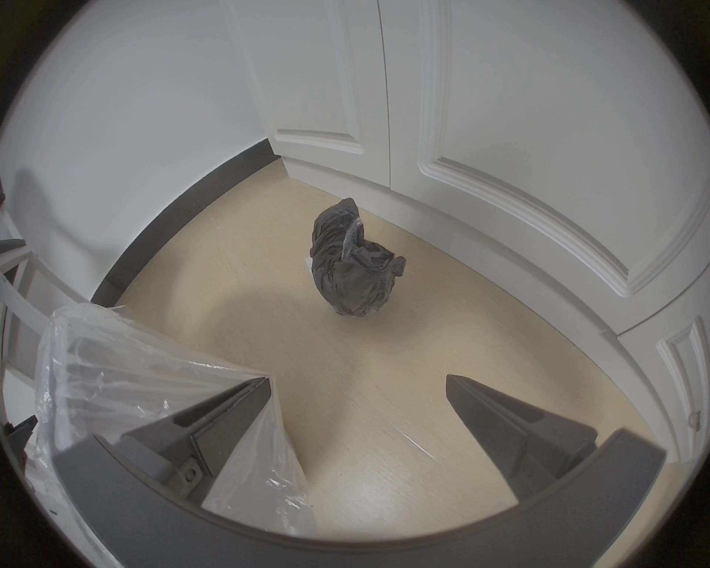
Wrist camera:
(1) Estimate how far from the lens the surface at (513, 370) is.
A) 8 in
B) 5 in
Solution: A
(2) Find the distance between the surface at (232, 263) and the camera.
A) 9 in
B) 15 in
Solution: B
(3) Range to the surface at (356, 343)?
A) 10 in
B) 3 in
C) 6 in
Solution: A
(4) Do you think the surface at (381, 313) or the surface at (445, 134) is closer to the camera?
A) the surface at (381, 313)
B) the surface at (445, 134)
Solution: B
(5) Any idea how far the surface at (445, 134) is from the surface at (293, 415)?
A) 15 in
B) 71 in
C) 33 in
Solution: A
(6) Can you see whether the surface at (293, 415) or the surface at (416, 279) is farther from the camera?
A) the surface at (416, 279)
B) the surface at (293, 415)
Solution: A
